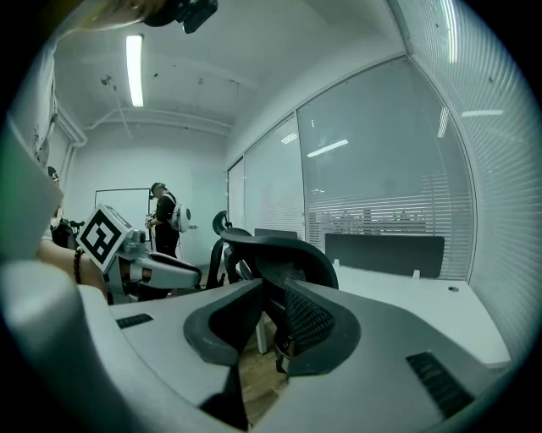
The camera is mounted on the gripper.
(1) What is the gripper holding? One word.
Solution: Nothing
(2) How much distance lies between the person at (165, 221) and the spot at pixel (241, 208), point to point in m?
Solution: 1.27 m
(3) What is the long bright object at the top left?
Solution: It is a ceiling light.
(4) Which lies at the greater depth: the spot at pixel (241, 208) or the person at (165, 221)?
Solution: The spot at pixel (241, 208)
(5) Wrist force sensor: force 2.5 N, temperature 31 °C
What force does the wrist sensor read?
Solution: 2.5 N
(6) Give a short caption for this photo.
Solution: Fisheye view of an office with desks
